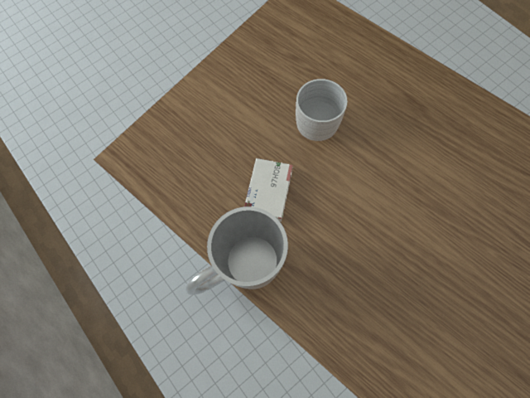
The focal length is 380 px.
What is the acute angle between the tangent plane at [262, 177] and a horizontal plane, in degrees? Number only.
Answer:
0
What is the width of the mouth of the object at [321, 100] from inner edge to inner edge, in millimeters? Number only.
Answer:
55
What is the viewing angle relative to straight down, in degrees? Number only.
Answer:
20
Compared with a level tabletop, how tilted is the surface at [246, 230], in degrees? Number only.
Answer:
85
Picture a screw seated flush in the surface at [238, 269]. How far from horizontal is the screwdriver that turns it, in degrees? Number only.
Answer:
90
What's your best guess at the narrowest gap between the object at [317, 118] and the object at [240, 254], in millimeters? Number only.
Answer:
130
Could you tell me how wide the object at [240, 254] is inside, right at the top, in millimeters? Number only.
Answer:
66
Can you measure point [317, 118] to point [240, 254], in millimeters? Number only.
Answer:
193
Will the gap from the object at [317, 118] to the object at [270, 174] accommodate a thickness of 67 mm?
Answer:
no
